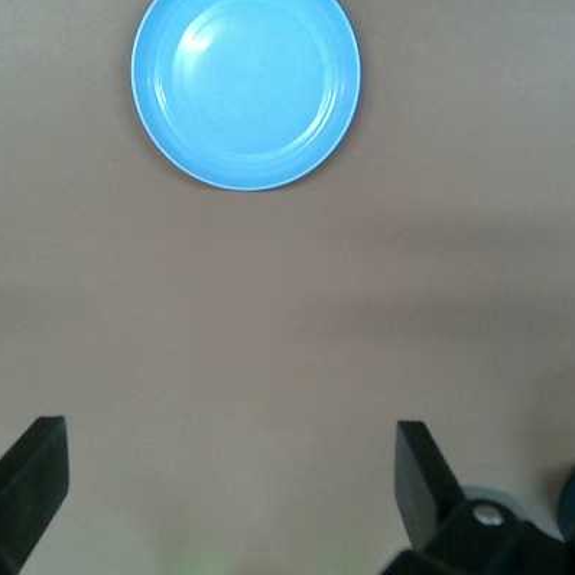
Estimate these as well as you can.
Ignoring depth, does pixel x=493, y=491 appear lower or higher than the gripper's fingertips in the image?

lower

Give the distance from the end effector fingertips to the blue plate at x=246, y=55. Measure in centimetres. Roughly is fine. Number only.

39

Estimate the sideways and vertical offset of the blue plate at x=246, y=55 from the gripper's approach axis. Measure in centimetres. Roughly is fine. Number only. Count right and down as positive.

[-1, -17]

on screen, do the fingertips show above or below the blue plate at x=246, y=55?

below

